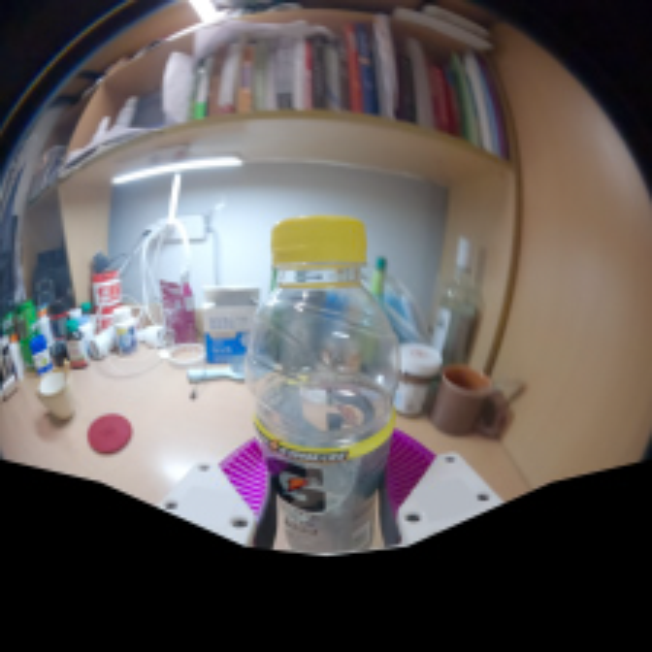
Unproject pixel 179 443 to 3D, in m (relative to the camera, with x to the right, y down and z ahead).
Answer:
(-0.212, 0.171, 0.287)

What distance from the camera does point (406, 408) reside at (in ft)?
1.35

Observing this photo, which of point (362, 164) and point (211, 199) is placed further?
point (211, 199)

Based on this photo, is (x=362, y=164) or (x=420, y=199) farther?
(x=420, y=199)

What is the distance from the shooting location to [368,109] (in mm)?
282

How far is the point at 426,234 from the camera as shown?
0.70 metres

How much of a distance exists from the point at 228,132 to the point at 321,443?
1.458ft

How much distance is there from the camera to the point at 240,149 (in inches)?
15.72

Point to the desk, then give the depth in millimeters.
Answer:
(161, 461), 246 millimeters

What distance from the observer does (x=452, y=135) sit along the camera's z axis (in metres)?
0.29

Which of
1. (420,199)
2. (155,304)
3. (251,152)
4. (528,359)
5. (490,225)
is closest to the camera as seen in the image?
(528,359)

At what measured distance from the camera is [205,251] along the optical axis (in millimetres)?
682

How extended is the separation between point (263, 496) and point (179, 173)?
57.2 cm

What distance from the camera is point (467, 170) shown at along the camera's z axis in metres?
0.37

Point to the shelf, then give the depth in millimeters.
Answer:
[315, 138], 351 millimeters

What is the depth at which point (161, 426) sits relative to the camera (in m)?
0.31

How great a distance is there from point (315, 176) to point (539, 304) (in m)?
0.63

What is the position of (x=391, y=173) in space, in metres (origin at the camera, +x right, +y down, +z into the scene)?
(0.187, -0.443, 0.633)

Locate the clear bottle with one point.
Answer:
[324,379]

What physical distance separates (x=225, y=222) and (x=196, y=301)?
0.26 m
